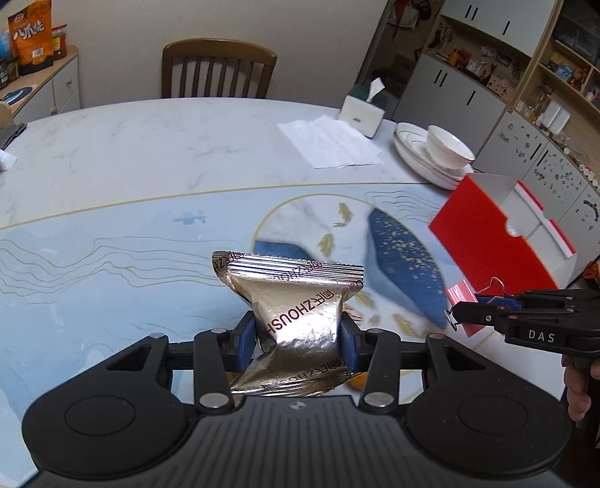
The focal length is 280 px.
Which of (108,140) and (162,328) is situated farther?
(108,140)

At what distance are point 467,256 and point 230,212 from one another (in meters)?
0.33

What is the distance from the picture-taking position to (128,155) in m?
0.33

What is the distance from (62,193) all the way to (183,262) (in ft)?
0.67

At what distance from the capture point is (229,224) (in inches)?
11.86

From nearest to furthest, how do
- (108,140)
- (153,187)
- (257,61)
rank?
(153,187) → (108,140) → (257,61)

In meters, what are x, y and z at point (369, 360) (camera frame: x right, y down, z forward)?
(0.027, 0.041, 0.098)

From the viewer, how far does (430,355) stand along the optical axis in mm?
82

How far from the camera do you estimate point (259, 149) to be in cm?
41.1

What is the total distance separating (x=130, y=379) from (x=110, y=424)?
0.062 ft

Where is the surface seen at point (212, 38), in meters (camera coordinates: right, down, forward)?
(-0.327, -0.821, 0.828)

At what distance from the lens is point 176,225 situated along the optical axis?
0.920ft

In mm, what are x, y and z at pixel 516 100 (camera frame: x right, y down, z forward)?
(1614, -1109, 1368)

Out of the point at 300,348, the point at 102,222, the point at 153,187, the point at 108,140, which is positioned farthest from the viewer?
the point at 108,140

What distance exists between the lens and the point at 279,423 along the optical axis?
5.3 cm

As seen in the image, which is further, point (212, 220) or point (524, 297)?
point (212, 220)

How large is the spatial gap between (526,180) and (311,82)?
1.59 m

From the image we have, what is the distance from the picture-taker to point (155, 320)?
211 mm

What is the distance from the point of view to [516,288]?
28.3cm

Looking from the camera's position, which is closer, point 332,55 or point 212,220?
point 212,220

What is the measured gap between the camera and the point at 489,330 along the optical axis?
0.997 feet

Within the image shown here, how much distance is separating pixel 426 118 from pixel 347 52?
4.598ft

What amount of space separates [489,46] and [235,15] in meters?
2.30
